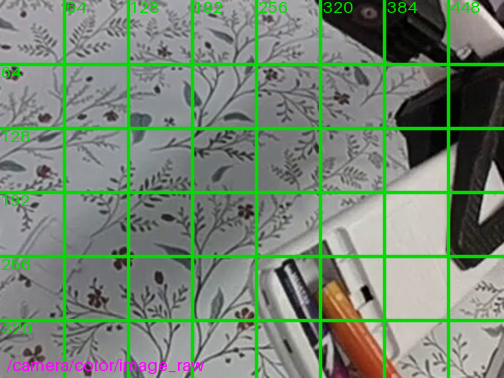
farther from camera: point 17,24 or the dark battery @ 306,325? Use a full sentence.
From the camera's viewpoint, the farther of point 17,24 and the dark battery @ 306,325 is point 17,24.
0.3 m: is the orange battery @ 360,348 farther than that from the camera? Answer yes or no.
no
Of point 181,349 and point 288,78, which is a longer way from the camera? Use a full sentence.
Out of point 181,349 and point 288,78, the one further from the camera is point 288,78.
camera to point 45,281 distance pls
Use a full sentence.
The camera sees point 45,281 at a depth of 0.329 m.
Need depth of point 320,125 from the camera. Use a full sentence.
Point 320,125 sits 0.483 m from the camera.
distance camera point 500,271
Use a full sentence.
The distance between the lens and point 500,271 is 0.450 m.
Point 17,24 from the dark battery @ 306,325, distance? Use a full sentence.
The 3D distance between point 17,24 and the dark battery @ 306,325 comes to 0.433 m.
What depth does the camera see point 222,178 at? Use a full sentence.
From the viewpoint of this photo, point 222,178 is 0.417 m away.
